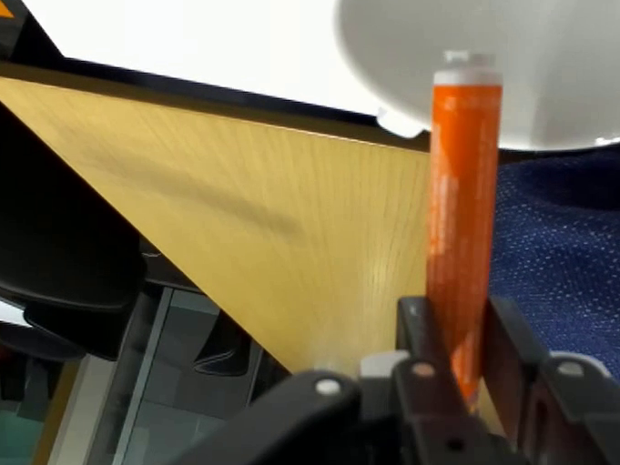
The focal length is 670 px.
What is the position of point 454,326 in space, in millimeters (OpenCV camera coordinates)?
(34, 22, 155)

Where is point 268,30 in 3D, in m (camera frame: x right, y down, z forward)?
(-0.020, -0.100, 0.337)

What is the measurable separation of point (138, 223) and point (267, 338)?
663 millimetres

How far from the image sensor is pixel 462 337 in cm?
15.5

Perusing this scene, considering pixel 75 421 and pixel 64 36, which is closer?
pixel 64 36

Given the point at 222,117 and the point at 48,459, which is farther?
the point at 48,459

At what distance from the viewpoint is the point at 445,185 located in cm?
14.9

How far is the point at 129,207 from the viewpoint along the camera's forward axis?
687 mm

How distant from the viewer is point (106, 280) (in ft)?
3.46

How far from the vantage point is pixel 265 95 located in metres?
0.42

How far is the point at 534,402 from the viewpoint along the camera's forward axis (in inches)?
5.19

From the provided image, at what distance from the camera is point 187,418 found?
4934 mm

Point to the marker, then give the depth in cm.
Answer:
[466, 182], 14.7 cm

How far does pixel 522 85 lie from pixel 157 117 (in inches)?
12.64

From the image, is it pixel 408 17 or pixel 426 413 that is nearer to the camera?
pixel 426 413

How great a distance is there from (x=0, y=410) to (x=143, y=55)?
5.13m

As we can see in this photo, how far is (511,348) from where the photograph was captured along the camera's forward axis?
0.470 ft

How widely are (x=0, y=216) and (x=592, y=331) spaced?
26.64 inches
